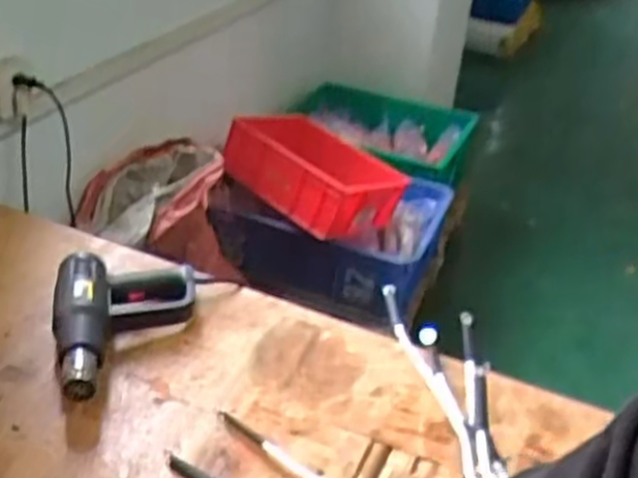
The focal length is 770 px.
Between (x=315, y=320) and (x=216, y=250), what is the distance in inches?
32.35

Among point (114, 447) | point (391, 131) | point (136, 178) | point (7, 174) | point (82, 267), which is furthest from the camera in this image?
point (391, 131)

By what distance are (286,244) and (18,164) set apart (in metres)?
0.78

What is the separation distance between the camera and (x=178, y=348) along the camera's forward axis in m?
0.93

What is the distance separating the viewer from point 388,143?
9.296 ft

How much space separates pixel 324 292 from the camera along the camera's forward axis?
1.98m

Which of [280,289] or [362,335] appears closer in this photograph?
[362,335]

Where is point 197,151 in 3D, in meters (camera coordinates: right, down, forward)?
(-0.296, -0.213, 1.840)

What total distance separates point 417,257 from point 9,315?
51.91 inches

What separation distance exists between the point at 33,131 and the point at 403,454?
2.891ft

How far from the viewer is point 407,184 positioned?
2153 millimetres

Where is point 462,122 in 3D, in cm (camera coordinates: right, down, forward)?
(52.1, -43.1, 291.3)

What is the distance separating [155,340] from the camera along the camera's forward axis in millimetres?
943

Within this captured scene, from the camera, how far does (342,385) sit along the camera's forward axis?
914 millimetres

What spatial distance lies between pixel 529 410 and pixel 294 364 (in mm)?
271

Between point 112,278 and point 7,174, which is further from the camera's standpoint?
point 7,174

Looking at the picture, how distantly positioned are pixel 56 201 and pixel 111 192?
207mm

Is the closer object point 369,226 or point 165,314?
point 165,314

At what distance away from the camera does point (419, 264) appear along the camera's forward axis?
2.10 meters

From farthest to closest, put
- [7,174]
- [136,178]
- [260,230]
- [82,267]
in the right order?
[260,230]
[136,178]
[7,174]
[82,267]

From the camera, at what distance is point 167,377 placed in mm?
884

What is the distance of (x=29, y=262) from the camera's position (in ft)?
3.36

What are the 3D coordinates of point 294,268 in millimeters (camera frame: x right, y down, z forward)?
(-63, 75, 1953)
